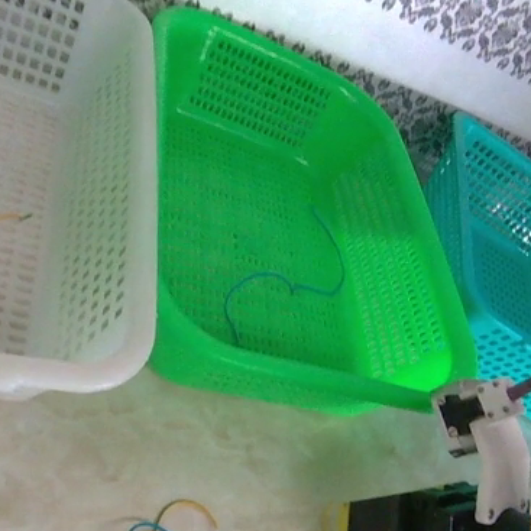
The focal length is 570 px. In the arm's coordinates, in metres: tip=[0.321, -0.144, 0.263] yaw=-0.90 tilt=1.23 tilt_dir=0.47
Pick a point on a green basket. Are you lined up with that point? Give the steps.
Green basket: pixel (400, 336)
Spot straight below the gripper: below the picture
Error right in the picture ≈ 0.249 m
Error up in the picture ≈ 0.251 m
Picture right, in the arm's axes = (cos(yaw), sin(yaw)) = (cos(-0.90), sin(-0.90)) = (0.622, -0.783)
Picture up, in the arm's axes = (-sin(yaw), cos(yaw)) = (0.783, 0.622)
Move = error right × picture right + error up × picture up = 0.249 × (0.622, -0.783) + 0.251 × (0.783, 0.622) = (0.351, -0.039) m
Target = tip + move = (0.321, -0.144) + (0.351, -0.039) = (0.672, -0.183) m
Length of the move = √(0.351² + (-0.039)²) = 0.353 m
Lined up (within 0.02 m)? 0.353 ≥ 0.02, so no
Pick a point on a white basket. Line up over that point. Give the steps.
White basket: pixel (110, 235)
Spot straight below the gripper: below the picture
Error right in the picture ≈ -0.003 m
Error up in the picture ≈ 0.215 m
Picture right, in the arm's axes = (cos(yaw), sin(yaw)) = (cos(-0.90), sin(-0.90)) = (0.622, -0.783)
Picture up, in the arm's axes = (-sin(yaw), cos(yaw)) = (0.783, 0.622)
Move = error right × picture right + error up × picture up = -0.003 × (0.622, -0.783) + 0.215 × (0.783, 0.622) = (0.166, 0.136) m
Target = tip + move = (0.321, -0.144) + (0.166, 0.136) = (0.487, -0.008) m
Length of the move = √(0.166² + 0.136²) = 0.215 m
Lined up already (within 0.02 m)? 0.215 ≥ 0.02, so no
